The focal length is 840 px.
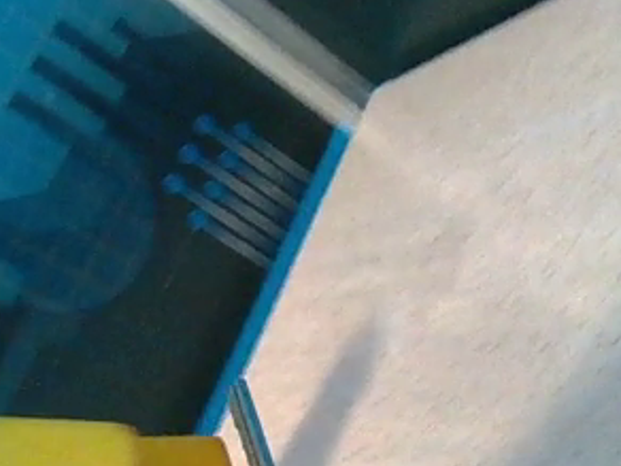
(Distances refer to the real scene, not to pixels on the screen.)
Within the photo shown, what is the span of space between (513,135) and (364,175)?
203 millimetres

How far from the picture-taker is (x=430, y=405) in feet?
1.706

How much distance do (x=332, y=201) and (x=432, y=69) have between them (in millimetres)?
155

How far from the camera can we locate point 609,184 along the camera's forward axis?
0.498 meters

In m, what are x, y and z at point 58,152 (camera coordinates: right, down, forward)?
(-0.238, -0.075, 0.788)

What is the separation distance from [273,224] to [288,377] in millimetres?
234

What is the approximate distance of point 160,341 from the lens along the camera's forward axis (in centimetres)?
80.8

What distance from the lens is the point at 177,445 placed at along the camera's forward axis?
9.25 inches

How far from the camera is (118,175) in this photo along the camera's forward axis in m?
0.813

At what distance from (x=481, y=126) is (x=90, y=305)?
39.0 cm

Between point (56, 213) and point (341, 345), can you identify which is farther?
point (56, 213)

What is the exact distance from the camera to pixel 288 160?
0.913m

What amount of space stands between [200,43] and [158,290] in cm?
26.2

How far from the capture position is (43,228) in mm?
769

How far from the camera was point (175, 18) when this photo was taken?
870 mm

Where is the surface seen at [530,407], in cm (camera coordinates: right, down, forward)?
(11.9, 9.5, 44.7)

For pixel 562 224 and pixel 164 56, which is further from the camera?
pixel 164 56

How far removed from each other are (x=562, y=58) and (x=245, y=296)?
1.308ft

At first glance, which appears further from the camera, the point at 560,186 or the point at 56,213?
the point at 56,213

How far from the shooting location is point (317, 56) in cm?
91.4

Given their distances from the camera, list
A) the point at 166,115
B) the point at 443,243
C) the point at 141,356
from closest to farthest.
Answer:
1. the point at 443,243
2. the point at 141,356
3. the point at 166,115

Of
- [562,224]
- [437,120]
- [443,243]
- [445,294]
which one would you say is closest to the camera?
[562,224]

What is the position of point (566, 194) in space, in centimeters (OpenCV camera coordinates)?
(15.9, -2.3, 52.5)
